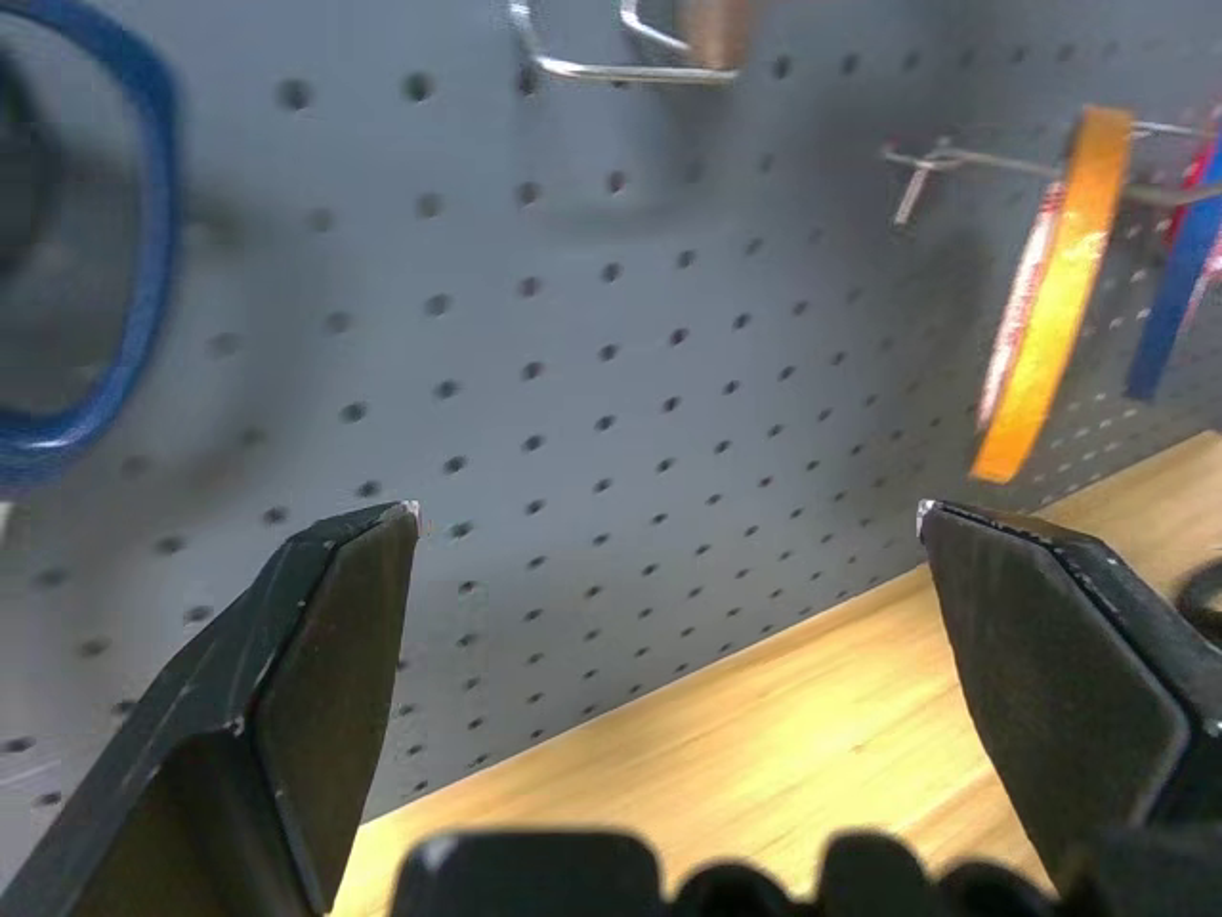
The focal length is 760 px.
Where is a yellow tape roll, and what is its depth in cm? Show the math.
Location: (1096, 170)
Edge pixels: (1040, 290), (1087, 305)
Apparent span = sqrt((1087 - 1040)^2 + (305 - 290)^2) = 49 px
True span: about 1.2 cm
Distance from the camera = focal length * true span / apparent span = 760 * 1.2 / 49 = 18.6 cm
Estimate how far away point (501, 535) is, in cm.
24.6
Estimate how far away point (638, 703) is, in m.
0.340
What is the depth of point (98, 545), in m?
0.180
